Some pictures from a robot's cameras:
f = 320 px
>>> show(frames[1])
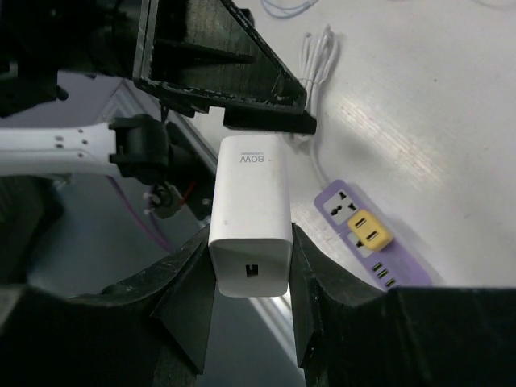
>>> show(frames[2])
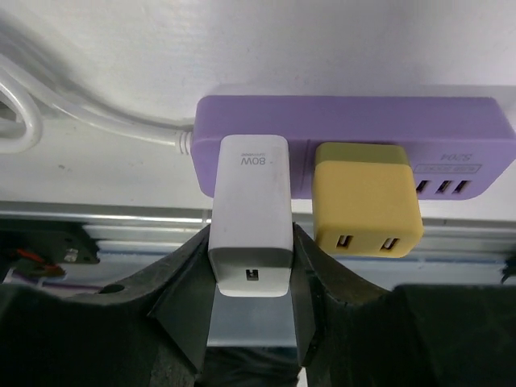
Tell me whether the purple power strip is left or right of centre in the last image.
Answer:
right
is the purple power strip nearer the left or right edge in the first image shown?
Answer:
right
